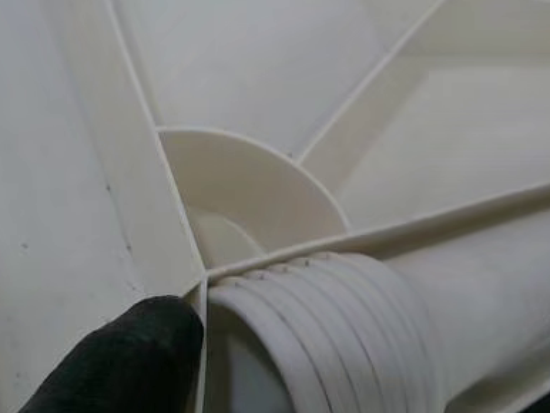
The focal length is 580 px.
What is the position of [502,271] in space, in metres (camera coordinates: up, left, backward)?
(-0.014, -0.050, -0.120)

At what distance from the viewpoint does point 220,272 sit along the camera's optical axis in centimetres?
9.7

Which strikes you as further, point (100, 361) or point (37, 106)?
point (37, 106)

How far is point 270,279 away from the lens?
9.5 cm

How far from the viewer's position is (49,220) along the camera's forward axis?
5.10 inches

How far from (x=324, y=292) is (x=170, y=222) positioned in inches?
1.25

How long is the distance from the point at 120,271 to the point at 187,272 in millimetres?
32

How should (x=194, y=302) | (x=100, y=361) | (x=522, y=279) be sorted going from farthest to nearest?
(x=522, y=279) → (x=194, y=302) → (x=100, y=361)

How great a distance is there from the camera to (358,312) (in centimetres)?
9.2

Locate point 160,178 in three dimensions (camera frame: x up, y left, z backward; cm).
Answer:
(0.5, 2.0, -10.5)

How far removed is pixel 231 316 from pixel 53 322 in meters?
0.049

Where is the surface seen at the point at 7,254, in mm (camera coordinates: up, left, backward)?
(-10, 55, -124)

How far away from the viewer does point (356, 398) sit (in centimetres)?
8.7

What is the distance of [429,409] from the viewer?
0.311ft

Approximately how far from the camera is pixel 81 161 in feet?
0.449

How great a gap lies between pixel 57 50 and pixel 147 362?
0.317ft

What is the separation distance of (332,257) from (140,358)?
4.1cm

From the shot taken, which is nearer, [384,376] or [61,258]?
[384,376]

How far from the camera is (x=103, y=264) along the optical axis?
129 millimetres

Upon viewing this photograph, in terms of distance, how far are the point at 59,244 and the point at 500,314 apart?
0.096m

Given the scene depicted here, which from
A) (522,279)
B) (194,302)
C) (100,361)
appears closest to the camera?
(100,361)

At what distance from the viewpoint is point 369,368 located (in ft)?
0.292
